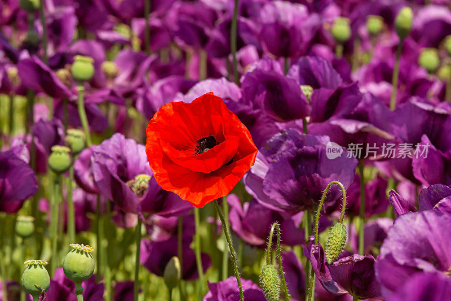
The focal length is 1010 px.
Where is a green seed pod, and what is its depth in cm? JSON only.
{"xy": [335, 241], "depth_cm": 67.4}
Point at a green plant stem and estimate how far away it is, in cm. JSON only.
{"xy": [361, 208], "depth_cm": 86.5}
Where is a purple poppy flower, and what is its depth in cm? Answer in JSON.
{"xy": [297, 172], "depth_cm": 75.9}
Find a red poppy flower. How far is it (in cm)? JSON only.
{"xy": [198, 149], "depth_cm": 72.5}
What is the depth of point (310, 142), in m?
0.763
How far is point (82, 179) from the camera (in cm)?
93.4
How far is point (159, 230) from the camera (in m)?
0.985
